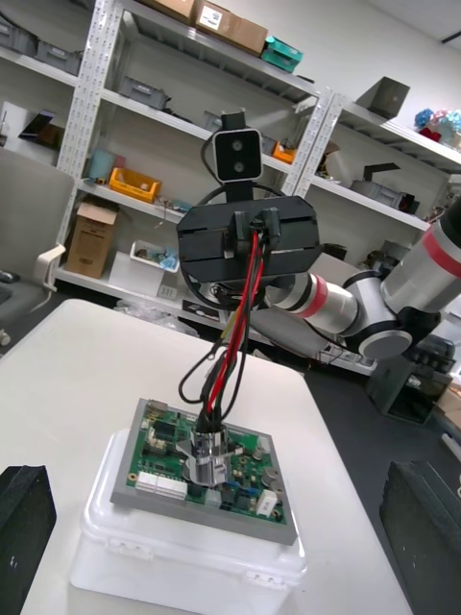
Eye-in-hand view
Prompt: Depth estimate for the point at (283, 539), please.
(A) 128 cm (B) 85 cm (C) 38 cm (D) 57 cm
Response: (C)

Prompt: Is the point at (261, 479) nearer to the point the photo was taken from than the point at (156, 211)?
(A) No (B) Yes
Response: (B)

Prompt: Estimate the true distance between the point at (362, 604) and the point at (397, 20).
(A) 510 cm (B) 781 cm (C) 333 cm
Response: (C)

Prompt: How far off is the point at (397, 20) from whoever took this picture?
(A) 525 cm (B) 259 cm
Response: (B)

Prompt: How far does the point at (362, 604) lie from the point of view of this shot?
(A) 52 cm (B) 24 cm
Response: (A)

Prompt: what depth is the point at (131, 313) at
(A) 477 cm (B) 269 cm
Response: (B)

Prompt: Can you estimate how far the point at (261, 479) is from the point at (156, 211)?
(A) 80 cm (B) 141 cm (C) 438 cm (D) 249 cm
Response: (D)

